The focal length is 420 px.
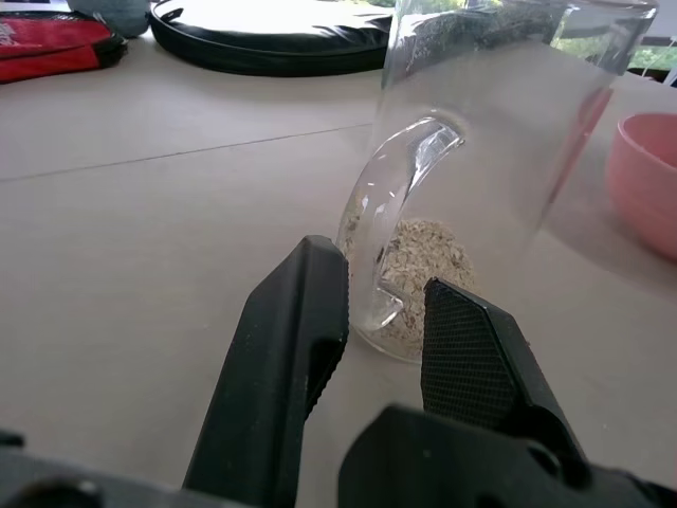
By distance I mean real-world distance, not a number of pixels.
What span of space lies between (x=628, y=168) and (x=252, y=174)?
21.8cm

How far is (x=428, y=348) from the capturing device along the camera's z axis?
0.331 ft

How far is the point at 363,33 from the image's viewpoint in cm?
44.4

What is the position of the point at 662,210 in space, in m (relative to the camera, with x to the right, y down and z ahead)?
(0.174, -0.024, 0.221)

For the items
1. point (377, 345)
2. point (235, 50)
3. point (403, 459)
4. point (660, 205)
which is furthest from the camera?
point (235, 50)

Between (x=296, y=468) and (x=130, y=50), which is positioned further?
(x=130, y=50)

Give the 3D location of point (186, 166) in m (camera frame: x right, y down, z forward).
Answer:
(-0.096, -0.056, 0.262)

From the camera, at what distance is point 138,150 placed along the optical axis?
273 mm

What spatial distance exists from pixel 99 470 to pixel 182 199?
0.15 metres

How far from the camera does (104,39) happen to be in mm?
366

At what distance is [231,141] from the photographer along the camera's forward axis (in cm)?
29.0

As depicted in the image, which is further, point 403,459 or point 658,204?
point 658,204

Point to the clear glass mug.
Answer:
(496, 160)

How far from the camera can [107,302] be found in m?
0.17

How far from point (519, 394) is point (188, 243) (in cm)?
17.2

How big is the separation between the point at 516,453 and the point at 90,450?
0.12 meters

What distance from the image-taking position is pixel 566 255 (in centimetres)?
23.1

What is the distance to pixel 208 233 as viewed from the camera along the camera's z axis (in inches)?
8.31
